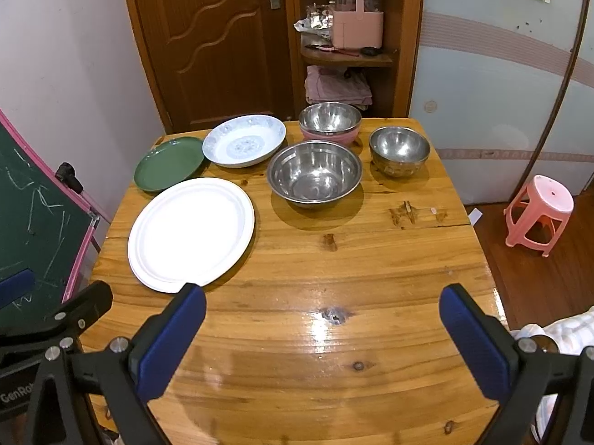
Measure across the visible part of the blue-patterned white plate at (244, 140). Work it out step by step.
True size ≈ 17.7 cm
Edges: (204, 156), (285, 126)
Apparent size = √((285 − 204)² + (156 − 126)²) = 86 px
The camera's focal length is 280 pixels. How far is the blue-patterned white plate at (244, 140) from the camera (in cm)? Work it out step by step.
Depth = focal length × true size ÷ apparent size = 280 × 17.7 ÷ 86 = 57.6 cm
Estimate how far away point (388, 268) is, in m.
0.367
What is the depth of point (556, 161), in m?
1.079
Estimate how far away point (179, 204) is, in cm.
45.1
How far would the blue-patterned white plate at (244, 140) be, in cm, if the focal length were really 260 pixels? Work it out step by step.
Depth = focal length × true size ÷ apparent size = 260 × 17.7 ÷ 86 = 53.5 cm
